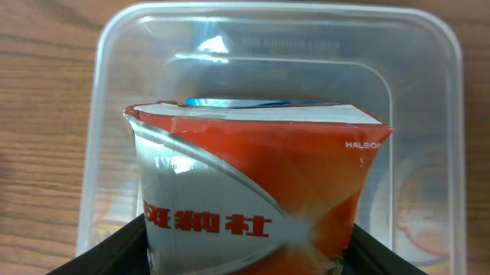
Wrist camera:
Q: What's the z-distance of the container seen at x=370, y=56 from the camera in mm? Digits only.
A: 186
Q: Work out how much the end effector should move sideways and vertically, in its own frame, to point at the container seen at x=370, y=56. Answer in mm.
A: right by 95, up by 48
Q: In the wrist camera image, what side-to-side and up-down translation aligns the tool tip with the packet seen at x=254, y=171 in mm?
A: right by 3, up by 38
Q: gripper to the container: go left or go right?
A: right
